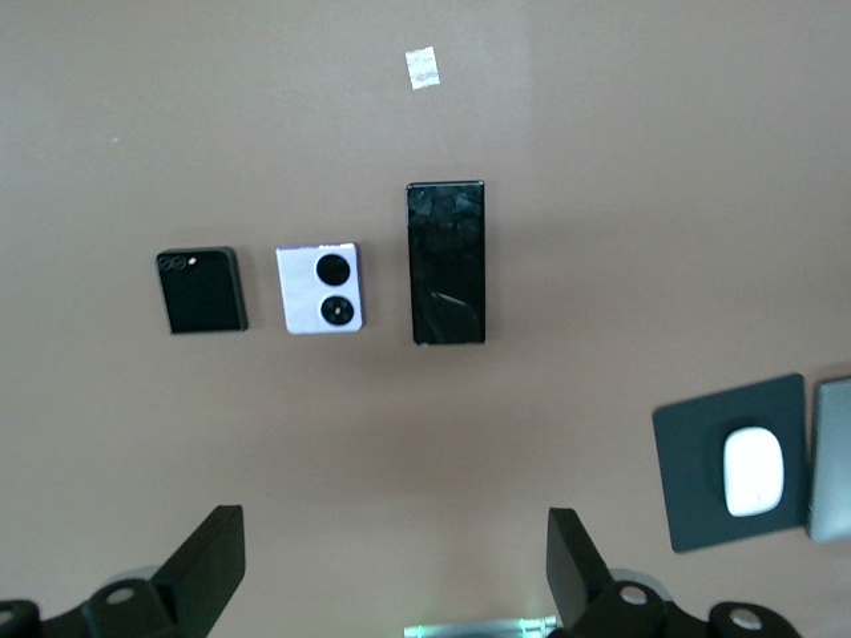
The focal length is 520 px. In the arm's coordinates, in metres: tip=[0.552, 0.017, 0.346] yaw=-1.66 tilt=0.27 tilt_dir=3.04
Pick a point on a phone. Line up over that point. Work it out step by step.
Phone: pixel (444, 209)
Going straight down, the gripper lands at: (419, 262)
Offset right in the picture ≈ 0.024 m
Offset up in the picture ≈ 0.048 m
Picture right, in the arm's axes = (cos(yaw), sin(yaw)) = (cos(-1.66), sin(-1.66)) = (-0.089, -0.996)
Picture up, in the arm's axes = (-sin(yaw), cos(yaw)) = (0.996, -0.089)
Move = offset right × picture right + offset up × picture up = 0.024 × (-0.089, -0.996) + 0.048 × (0.996, -0.089) = (0.046, -0.028) m
Goal = tip + move = (0.552, 0.017) + (0.046, -0.028) = (0.598, -0.011) m
Distance to move = √(0.046² + (-0.028)²) = 0.054 m
Already lined up (within 0.02 m)? 0.054 ≥ 0.02, so no
